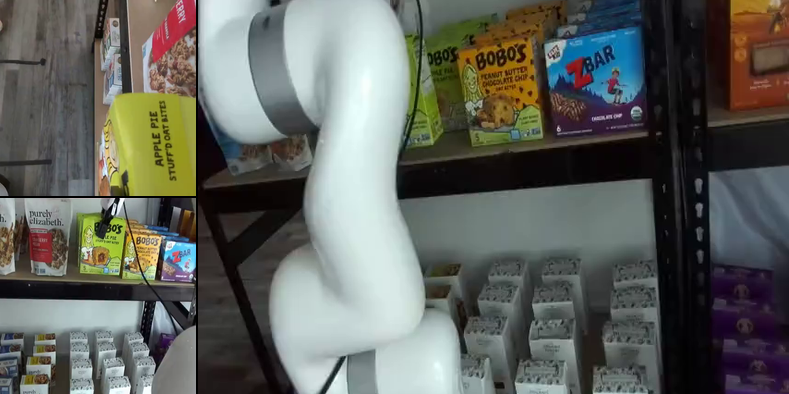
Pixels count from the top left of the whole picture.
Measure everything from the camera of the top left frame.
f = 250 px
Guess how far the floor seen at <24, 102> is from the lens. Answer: around 1.09 meters
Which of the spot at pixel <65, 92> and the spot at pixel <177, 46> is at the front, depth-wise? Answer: the spot at pixel <177, 46>
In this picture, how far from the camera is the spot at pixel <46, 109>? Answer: around 1.09 meters
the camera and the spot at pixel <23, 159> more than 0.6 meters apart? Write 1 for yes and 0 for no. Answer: 1
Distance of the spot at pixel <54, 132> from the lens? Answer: around 1.05 meters
